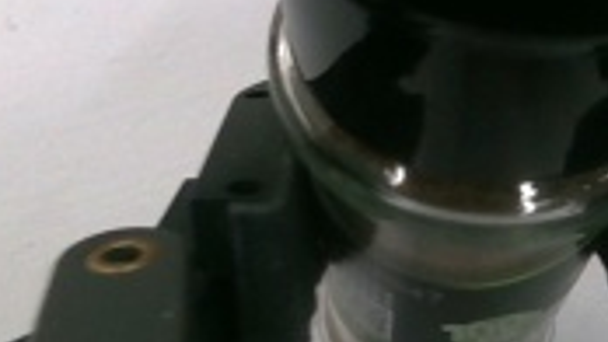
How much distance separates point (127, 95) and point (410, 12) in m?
0.14

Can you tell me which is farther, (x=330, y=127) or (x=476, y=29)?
(x=330, y=127)

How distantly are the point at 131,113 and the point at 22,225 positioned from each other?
0.105 feet

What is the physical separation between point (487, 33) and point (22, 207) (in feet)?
0.44

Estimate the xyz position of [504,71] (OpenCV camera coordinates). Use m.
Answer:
(0.013, -0.006, 0.048)

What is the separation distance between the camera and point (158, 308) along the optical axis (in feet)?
0.18

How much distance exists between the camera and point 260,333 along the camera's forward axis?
7.0cm

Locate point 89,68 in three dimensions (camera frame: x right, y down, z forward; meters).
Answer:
(-0.047, -0.023, 0.179)

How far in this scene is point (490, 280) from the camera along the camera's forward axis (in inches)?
2.75

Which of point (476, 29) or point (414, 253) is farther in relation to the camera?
point (414, 253)

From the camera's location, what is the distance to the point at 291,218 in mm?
69

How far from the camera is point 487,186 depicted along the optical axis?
60 millimetres

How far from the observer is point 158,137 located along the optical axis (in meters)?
0.17

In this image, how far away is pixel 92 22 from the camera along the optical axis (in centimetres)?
18.6

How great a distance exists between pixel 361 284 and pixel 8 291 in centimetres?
9.3

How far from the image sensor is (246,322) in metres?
0.07

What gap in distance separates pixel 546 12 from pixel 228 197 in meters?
0.04

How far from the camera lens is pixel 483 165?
0.189 ft

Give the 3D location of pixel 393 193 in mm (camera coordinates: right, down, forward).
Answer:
(7, 2, 62)
